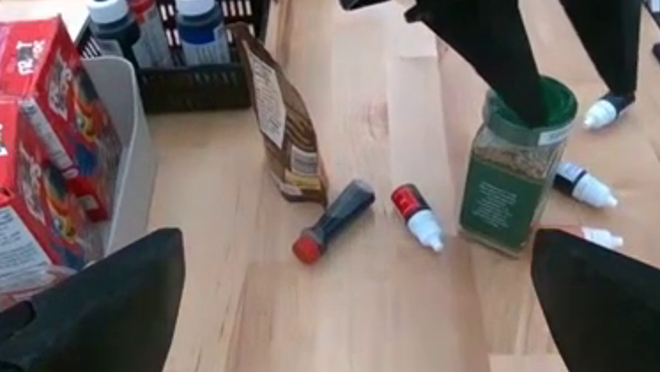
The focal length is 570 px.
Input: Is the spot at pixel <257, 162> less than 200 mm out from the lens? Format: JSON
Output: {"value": false}
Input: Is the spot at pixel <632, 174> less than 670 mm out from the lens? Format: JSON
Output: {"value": true}
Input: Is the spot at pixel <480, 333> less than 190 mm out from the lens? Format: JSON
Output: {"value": false}
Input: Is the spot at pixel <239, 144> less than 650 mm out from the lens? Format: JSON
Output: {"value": true}
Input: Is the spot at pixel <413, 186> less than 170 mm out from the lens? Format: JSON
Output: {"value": false}
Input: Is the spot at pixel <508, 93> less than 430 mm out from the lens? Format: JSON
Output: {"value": true}
